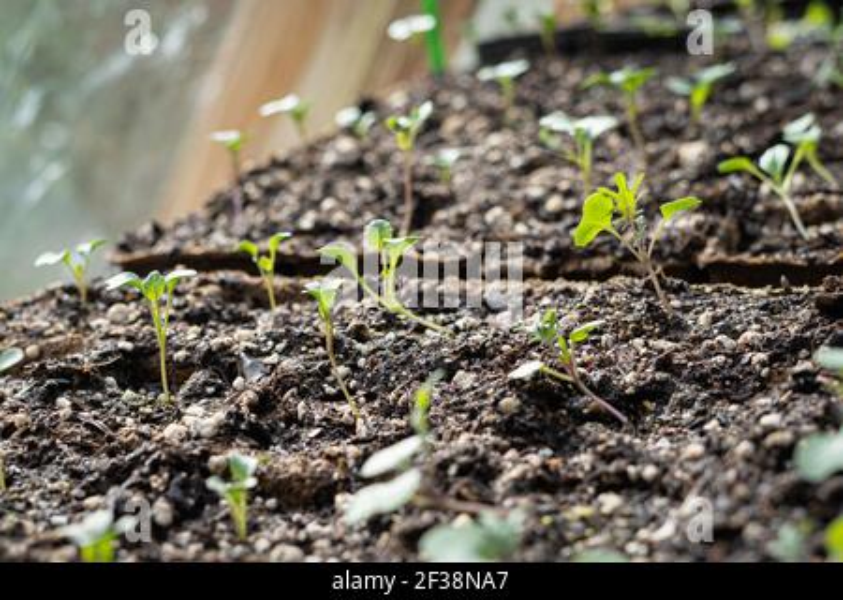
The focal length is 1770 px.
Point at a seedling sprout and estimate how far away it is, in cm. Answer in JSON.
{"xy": [630, 224], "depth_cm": 56.4}
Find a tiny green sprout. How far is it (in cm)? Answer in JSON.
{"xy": [398, 464], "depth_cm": 45.0}
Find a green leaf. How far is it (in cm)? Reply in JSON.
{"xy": [473, 539], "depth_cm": 40.2}
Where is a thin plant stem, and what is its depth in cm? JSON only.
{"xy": [336, 368], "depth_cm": 53.6}
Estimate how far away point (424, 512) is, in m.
0.445
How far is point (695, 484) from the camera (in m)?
0.442
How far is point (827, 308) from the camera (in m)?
0.507
